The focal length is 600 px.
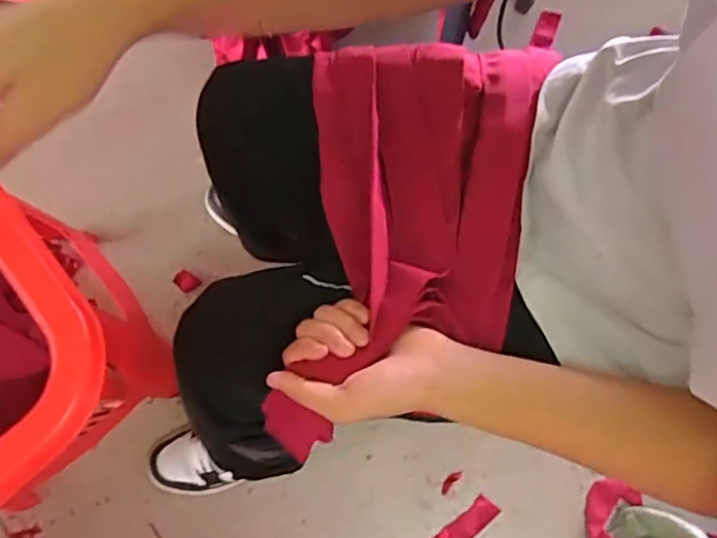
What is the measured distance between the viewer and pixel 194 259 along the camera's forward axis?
3.559ft

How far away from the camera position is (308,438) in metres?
0.474

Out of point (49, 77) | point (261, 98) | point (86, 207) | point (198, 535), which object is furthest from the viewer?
point (86, 207)

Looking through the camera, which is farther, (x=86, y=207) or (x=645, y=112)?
(x=86, y=207)

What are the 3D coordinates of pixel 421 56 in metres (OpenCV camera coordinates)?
(0.058, -0.195, 0.553)

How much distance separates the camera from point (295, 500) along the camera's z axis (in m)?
0.977

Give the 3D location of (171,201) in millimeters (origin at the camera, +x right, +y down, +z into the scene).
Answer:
(-343, -124, 1103)

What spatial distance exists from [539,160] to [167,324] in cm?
76.6

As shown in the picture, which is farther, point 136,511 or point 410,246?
point 136,511

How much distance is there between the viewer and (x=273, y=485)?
97.7cm

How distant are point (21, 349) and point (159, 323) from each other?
0.573 m

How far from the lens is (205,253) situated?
1092 millimetres

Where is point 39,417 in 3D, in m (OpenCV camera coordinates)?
(-0.193, 0.090, 0.365)

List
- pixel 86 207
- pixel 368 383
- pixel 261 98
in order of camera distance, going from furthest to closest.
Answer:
pixel 86 207, pixel 261 98, pixel 368 383

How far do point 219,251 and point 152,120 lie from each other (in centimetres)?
26.3

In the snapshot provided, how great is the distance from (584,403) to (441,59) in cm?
31.8

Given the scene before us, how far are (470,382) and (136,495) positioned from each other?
77.1cm

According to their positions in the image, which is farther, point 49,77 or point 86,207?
point 86,207

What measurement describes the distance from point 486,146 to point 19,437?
16.16 inches

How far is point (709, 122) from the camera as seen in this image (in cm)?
34.1

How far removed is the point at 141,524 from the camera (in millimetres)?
973

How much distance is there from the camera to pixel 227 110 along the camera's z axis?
2.366 feet

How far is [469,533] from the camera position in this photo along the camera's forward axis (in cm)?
96.7
